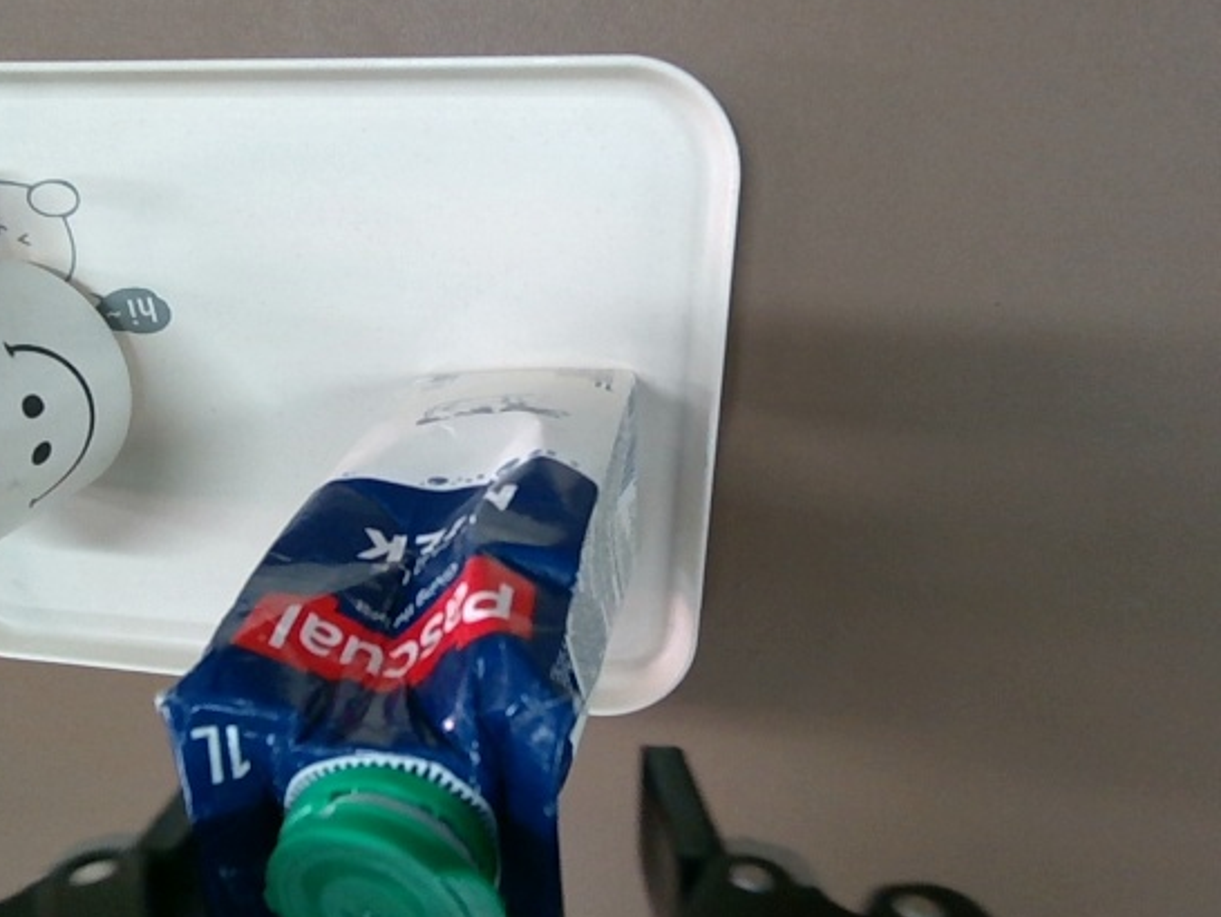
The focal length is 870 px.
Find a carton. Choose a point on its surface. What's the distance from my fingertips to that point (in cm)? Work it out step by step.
Where the fingertips would meet: pixel (454, 783), depth ≈ 16.4 cm
Carton: pixel (437, 600), depth ≈ 14.2 cm
Forward = object depth - fingertip depth = 14.2 - 16.4 = -2.2 cm
Right of the fingertips ≈ -0.1 cm
Down from the fingertips ≈ -3.8 cm
Total distance = √(forward² + right² + down²) = √((-2.2)² + (-0.1)² + (-3.8)²) = 4.4 cm
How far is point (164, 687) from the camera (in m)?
0.356
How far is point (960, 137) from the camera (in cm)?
24.8
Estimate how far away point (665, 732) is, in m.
0.328
